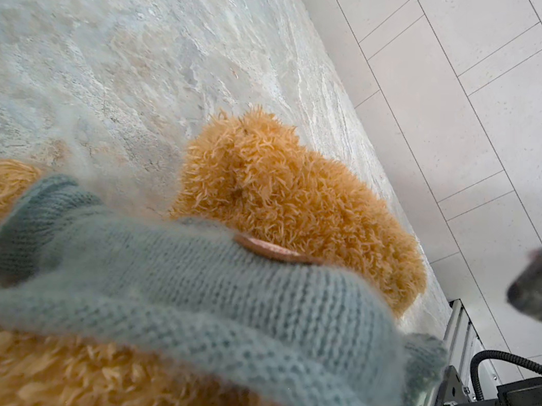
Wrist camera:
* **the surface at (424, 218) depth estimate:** 67.2 centimetres.
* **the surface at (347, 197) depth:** 14.8 centimetres.
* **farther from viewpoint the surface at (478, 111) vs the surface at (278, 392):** The surface at (478, 111).
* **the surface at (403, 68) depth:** 66.1 centimetres.
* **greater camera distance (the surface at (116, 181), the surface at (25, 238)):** The surface at (116, 181).
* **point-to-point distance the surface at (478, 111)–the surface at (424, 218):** 20.4 centimetres.
